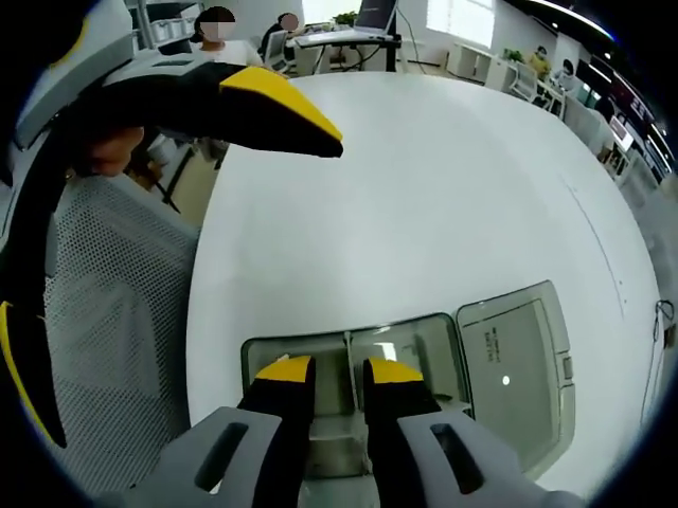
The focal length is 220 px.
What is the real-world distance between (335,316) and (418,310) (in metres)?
0.06

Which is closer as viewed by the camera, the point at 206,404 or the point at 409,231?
the point at 206,404

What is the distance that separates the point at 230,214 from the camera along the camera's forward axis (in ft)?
0.70

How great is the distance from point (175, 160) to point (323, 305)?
6.905 feet

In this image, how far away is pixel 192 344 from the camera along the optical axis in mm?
150

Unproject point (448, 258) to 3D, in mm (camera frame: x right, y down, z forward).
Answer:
(93, 0, 176)

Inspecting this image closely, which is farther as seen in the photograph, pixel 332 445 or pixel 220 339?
pixel 220 339

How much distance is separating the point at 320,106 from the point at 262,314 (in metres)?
0.35

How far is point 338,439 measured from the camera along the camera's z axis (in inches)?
4.52

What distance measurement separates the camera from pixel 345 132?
274 mm

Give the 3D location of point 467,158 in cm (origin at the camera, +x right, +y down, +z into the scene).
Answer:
(17.1, -13.5, 24.3)

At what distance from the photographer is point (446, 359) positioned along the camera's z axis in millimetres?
115

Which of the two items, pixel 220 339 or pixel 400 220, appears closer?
pixel 220 339

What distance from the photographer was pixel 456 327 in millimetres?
109

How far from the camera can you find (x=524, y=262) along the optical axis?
6.63 inches

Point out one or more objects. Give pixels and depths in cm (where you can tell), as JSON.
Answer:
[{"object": "thin clear divider", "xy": [348, 347]}, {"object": "open plastic box", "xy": [418, 336], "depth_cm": 14.7}]

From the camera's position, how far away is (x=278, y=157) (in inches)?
10.07

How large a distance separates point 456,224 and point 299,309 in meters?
0.16
